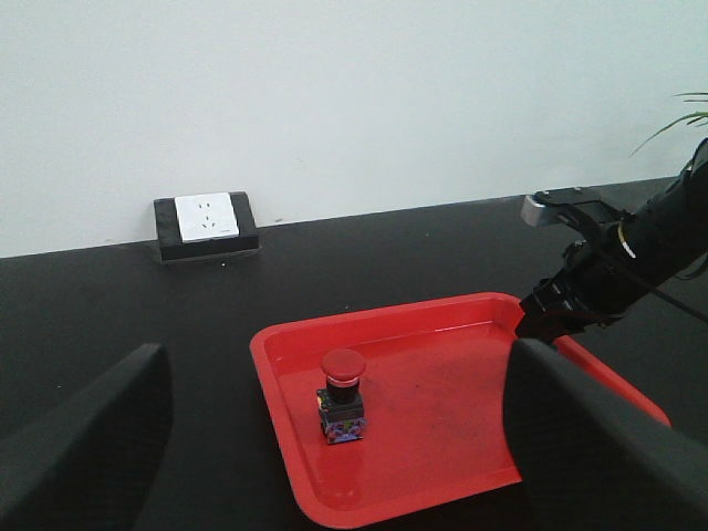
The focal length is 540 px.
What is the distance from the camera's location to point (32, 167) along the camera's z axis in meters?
0.794

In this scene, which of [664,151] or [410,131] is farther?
[664,151]

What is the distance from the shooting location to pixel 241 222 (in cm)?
87.0

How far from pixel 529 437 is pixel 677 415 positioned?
0.531 m

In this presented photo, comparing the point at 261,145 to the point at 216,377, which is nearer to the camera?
the point at 216,377

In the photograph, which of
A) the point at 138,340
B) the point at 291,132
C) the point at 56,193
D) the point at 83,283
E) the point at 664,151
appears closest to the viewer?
the point at 138,340

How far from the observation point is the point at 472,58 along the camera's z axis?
97.4 cm

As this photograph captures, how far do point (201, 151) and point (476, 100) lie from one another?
19.91 inches

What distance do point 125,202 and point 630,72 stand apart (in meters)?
1.001

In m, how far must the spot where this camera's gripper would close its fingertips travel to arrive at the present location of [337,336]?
0.497

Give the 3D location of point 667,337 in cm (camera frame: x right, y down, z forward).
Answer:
(38.8, 11.4, 66.0)

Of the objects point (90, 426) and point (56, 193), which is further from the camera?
point (56, 193)

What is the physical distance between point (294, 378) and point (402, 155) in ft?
1.828

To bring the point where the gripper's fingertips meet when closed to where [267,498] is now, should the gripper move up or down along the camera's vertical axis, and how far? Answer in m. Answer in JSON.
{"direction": "down", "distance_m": 0.171}

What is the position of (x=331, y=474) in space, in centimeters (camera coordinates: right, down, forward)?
(-0.9, 19.0, 45.1)

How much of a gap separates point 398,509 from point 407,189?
0.716m

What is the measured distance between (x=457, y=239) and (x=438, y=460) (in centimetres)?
50.3

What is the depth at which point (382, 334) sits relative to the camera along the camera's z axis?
0.629 meters

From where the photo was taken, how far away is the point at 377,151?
98.2 cm

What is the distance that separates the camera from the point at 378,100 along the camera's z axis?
3.093 feet

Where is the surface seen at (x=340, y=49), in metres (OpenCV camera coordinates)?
(-0.004, -0.312, 0.883)

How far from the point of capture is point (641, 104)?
116.6 centimetres

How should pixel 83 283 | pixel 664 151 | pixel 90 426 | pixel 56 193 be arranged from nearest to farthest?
pixel 90 426 → pixel 83 283 → pixel 56 193 → pixel 664 151

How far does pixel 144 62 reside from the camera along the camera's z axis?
79.1 cm

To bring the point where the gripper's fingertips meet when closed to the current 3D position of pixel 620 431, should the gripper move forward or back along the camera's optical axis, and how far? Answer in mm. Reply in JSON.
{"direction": "back", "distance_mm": 39}

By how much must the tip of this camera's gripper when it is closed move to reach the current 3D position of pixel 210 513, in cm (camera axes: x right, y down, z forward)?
(-10.1, 17.7, 29.9)

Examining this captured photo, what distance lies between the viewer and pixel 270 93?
0.872 m
